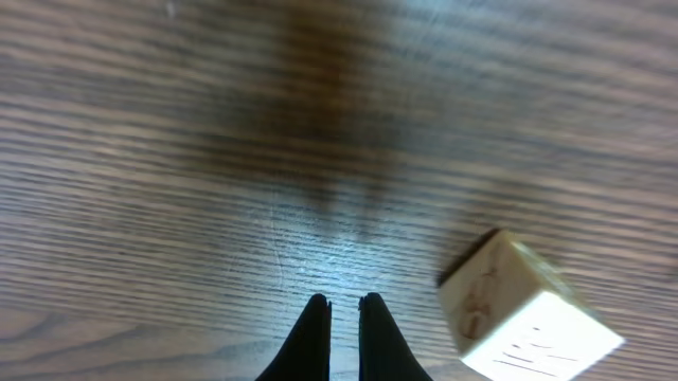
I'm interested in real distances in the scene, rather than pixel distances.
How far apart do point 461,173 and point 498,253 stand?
2.7cm

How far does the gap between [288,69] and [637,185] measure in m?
0.107

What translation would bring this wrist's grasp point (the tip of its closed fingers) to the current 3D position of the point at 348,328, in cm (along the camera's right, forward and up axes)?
(0.4, 3.2, -1.7)

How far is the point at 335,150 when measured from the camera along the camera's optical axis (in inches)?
3.91

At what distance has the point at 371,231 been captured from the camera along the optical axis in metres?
0.110

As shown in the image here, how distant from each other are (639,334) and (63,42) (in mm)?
208

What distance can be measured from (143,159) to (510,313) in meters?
0.111

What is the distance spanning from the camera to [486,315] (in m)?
0.094

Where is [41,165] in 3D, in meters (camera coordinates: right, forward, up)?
(-0.091, 0.103, 0.008)

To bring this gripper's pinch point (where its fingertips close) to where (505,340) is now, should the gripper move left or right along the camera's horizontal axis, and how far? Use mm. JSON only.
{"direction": "right", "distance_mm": 44}

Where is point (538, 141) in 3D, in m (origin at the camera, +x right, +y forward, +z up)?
(0.056, 0.097, 0.014)

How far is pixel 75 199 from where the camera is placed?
4.24 inches

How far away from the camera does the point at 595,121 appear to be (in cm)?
9.4

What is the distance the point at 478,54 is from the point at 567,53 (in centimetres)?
2.3

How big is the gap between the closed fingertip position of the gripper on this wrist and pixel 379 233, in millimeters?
29

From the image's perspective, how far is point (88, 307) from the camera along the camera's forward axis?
126mm

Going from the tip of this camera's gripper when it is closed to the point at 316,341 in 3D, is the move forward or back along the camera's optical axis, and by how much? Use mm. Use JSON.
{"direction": "back", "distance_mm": 27}

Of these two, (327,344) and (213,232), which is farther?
(213,232)

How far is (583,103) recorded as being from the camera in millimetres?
92

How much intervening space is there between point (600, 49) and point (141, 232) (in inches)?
5.62

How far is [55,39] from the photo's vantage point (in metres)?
0.088

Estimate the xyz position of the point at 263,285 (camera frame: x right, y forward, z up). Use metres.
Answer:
(-0.027, 0.120, -0.033)

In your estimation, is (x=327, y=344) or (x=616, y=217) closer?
(x=327, y=344)

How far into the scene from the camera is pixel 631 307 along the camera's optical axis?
120 mm

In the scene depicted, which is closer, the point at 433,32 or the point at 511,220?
the point at 433,32
